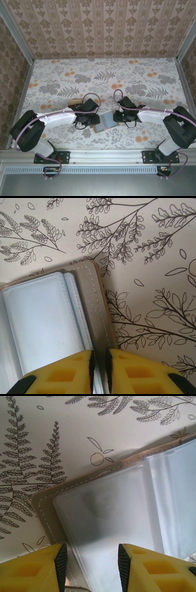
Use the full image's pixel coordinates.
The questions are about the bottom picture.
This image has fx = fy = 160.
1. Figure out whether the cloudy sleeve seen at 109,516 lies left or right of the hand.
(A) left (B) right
(B)
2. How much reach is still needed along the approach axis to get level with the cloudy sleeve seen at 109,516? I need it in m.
0.022 metres
